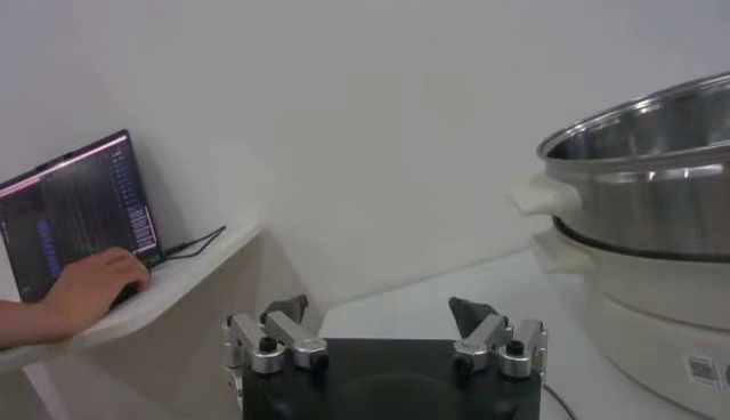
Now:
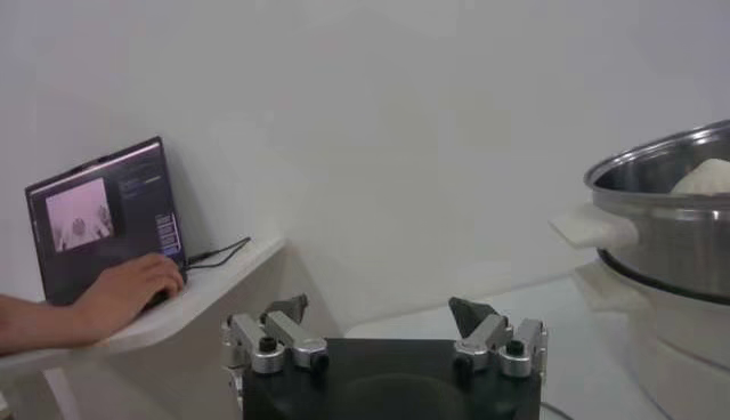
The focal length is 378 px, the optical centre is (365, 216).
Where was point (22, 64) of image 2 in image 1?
out of view
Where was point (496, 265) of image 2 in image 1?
[468, 239]
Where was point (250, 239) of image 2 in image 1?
[225, 227]
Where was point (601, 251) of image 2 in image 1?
[555, 218]
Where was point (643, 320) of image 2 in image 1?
[591, 279]
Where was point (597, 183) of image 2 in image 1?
[549, 154]
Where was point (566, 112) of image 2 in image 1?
[528, 86]
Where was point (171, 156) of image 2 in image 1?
[140, 149]
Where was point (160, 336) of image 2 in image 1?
[135, 325]
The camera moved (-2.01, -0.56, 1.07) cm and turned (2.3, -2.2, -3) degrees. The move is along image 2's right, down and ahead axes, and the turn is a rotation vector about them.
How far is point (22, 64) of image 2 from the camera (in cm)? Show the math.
Same point in image 1: out of view, so can't triangulate
Depth by eye ~ 76.0 cm
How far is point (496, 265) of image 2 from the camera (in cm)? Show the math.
Same point in image 1: (468, 239)
Lens distortion: small
Without the rotation = (468, 239) rotated by (-2.3, 2.2, 3) degrees = (482, 260)
Shift in x = 482 - 496 = -14 px
Pixels from centre = 482 - 365 = 117 px
Depth = (focal length * move right - pixels from centre * move ahead) / shift = (378 * (-2.01) - 117 * 1.07) / (-14) = (-759.78 - 125.19) / (-14) = -884.97 / (-14) = 63.2 cm
